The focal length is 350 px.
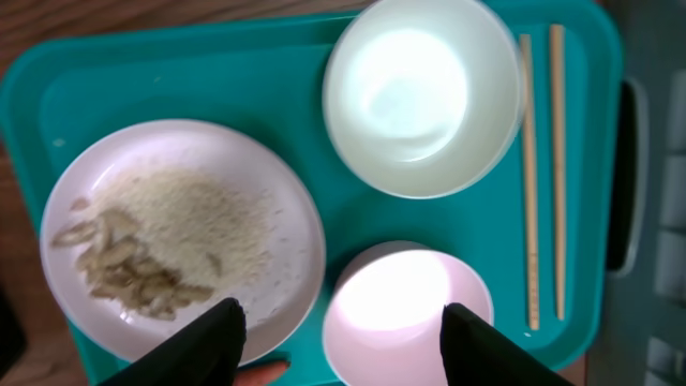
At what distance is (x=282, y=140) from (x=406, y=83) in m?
0.096

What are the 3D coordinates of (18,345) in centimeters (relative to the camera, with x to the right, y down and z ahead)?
(-24.5, 11.4, 26.0)

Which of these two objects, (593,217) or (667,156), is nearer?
(667,156)

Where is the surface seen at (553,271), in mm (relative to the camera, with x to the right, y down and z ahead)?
(178, 66, 294)

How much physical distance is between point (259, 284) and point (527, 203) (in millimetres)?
219

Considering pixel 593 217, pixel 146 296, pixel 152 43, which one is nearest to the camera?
pixel 152 43

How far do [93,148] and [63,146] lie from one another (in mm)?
38

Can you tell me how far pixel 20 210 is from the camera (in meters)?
0.243

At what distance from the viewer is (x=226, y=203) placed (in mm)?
244

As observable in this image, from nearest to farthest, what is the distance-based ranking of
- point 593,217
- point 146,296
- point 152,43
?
point 152,43, point 146,296, point 593,217

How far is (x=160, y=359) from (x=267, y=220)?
0.194m

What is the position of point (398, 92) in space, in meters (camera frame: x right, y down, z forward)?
(0.038, -0.071, 0.243)

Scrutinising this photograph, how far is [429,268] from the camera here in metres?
0.278

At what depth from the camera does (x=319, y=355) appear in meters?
0.291

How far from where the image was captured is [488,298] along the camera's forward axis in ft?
0.775

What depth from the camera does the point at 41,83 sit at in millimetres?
218

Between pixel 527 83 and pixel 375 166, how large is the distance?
0.437ft

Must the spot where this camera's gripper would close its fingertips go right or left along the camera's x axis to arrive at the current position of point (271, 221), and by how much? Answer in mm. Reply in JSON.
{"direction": "left", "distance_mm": 52}

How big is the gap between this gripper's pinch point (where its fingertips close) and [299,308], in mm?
176

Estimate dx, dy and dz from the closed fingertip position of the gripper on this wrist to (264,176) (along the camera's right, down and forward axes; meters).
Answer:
(-0.055, -0.046, 0.147)

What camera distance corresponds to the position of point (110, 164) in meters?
0.231

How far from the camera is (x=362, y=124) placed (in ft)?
0.805

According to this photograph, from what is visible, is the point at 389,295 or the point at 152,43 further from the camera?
the point at 389,295

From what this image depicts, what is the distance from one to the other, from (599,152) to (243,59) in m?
0.270

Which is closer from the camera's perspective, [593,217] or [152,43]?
[152,43]

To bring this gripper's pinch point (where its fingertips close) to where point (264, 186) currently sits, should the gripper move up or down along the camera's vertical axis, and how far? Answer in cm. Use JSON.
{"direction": "up", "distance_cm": 3.9}

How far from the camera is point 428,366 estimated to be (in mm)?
265
